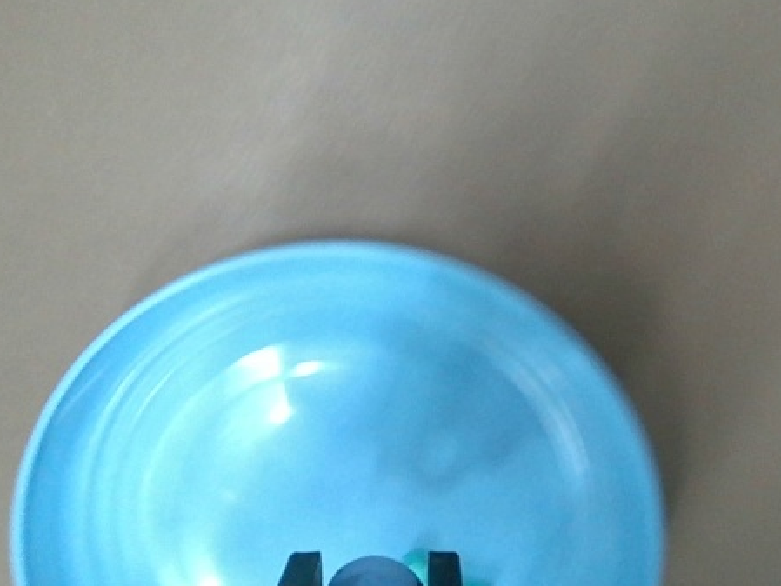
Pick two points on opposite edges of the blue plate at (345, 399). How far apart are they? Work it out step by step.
Physical size: about 18.1 cm
Edges: (23, 459), (645, 446)
Size in the image = sqrt((645 - 23)^2 + (459 - 446)^2) = 622 px
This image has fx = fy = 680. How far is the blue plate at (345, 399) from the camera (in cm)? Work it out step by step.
Distance = focal length * physical size / size in the image = 680 * 18.1 / 622 = 19.8 cm
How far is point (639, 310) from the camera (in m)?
0.21
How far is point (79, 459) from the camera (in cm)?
20.6
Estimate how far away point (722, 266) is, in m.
0.21
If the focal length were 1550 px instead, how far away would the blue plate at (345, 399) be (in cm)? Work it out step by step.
Distance = focal length * physical size / size in the image = 1550 * 18.1 / 622 = 45.1 cm
